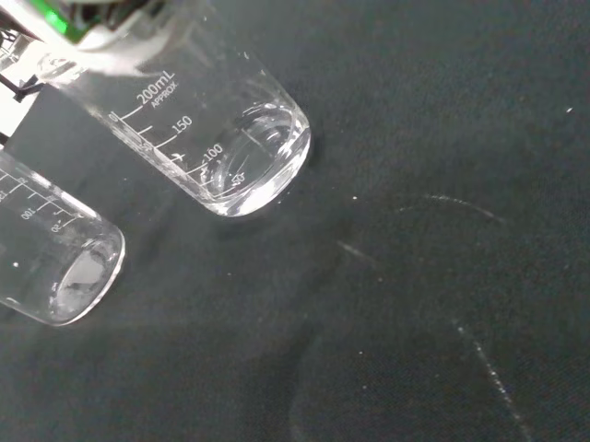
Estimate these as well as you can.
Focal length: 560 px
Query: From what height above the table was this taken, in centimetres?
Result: 13.9 centimetres
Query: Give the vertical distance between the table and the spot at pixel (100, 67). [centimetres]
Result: 8.8 centimetres
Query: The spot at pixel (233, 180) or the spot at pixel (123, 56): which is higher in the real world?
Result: the spot at pixel (123, 56)
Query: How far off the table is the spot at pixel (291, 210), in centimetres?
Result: 0.0 centimetres
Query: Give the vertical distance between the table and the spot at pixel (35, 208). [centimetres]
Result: 5.1 centimetres
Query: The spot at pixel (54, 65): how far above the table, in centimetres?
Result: 9.7 centimetres
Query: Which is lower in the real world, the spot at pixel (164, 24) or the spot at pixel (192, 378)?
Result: the spot at pixel (192, 378)
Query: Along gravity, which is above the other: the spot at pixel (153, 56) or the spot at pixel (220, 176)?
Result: the spot at pixel (153, 56)
